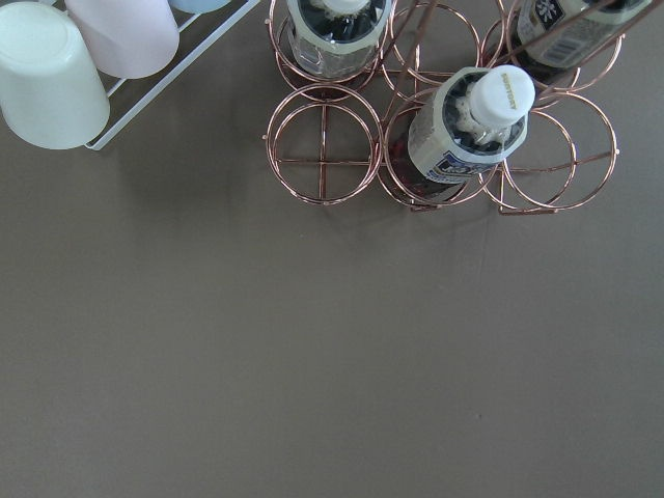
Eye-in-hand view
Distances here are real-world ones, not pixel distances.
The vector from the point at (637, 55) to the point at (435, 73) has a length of 204 millimeters.
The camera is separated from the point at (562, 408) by 494 millimeters.
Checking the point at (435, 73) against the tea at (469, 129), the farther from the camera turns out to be the point at (435, 73).
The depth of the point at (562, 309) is 488 millimeters.
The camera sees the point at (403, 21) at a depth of 466 millimeters.
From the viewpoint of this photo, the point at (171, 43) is 374 millimeters away.
